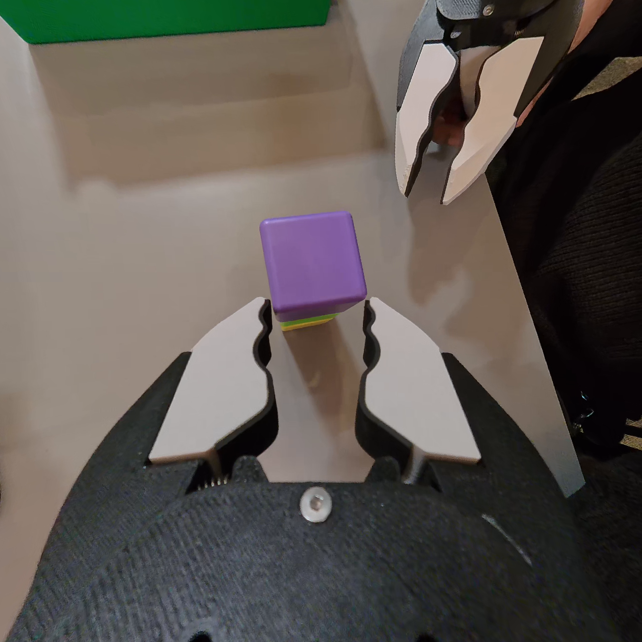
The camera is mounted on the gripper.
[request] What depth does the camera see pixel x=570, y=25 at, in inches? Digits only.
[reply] 5.8
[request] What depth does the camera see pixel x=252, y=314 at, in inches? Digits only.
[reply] 4.4
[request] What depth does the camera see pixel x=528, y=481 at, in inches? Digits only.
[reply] 2.3
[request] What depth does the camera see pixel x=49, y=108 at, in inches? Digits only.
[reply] 8.9
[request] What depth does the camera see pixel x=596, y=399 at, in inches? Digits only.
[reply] 12.6
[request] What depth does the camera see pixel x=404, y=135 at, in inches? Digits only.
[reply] 7.5
